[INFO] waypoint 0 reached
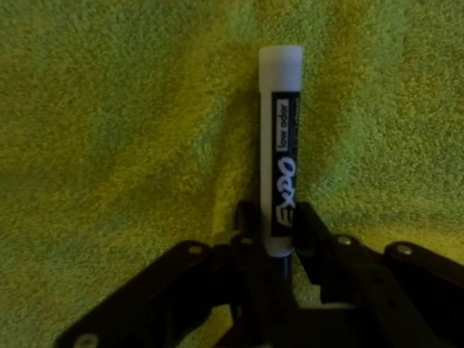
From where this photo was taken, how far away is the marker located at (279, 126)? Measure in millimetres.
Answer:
150
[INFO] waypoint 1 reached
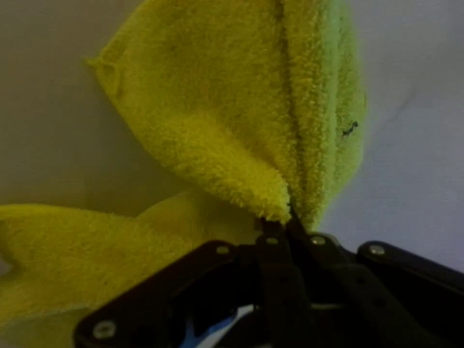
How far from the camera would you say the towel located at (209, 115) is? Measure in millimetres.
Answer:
157
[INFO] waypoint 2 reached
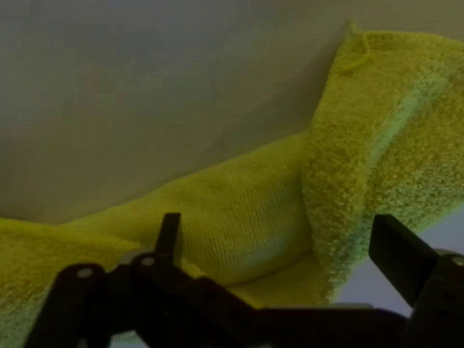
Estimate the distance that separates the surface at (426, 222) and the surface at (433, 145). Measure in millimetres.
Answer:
36
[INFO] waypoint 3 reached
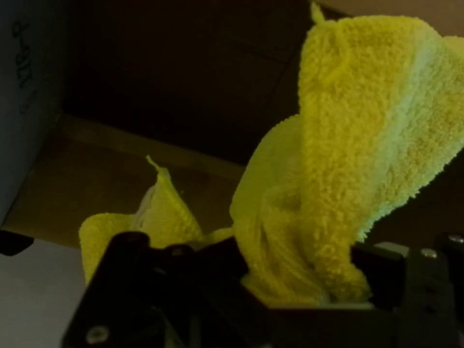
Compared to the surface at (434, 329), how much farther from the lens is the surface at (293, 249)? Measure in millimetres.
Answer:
47
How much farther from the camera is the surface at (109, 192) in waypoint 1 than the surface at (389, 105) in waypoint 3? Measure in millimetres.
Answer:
81
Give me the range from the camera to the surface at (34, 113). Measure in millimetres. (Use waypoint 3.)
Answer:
367
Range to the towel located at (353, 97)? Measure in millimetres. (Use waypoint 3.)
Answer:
128
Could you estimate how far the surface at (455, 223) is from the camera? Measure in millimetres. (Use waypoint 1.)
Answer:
276
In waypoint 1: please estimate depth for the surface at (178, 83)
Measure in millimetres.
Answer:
158
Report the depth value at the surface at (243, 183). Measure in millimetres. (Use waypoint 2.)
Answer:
168
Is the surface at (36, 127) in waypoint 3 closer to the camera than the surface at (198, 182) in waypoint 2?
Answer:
No.
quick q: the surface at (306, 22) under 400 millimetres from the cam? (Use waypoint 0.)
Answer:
Yes.
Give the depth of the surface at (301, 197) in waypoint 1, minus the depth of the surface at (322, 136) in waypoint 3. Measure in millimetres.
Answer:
25
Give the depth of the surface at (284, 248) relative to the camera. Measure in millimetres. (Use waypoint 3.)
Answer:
126
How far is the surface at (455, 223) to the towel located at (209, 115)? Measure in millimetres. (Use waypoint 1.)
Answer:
221
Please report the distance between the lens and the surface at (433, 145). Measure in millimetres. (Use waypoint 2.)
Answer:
163
